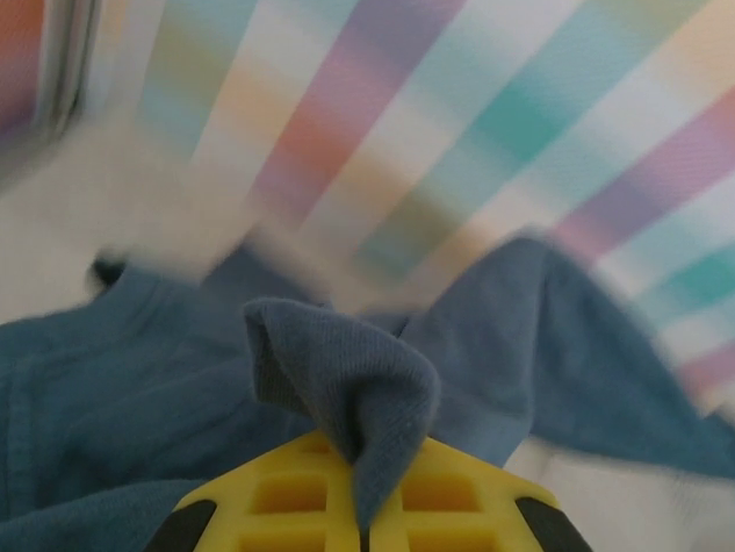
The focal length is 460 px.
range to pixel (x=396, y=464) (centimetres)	7
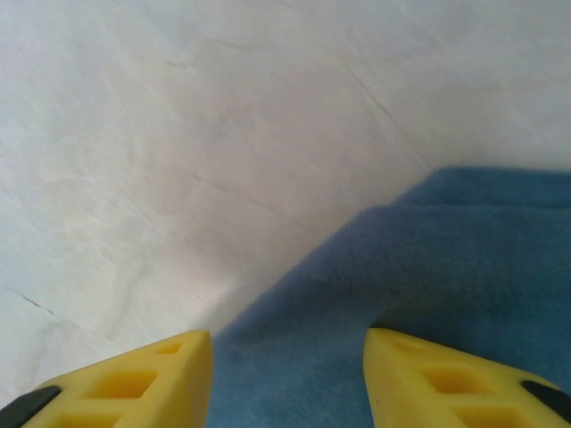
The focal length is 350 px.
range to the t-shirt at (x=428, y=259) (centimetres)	8
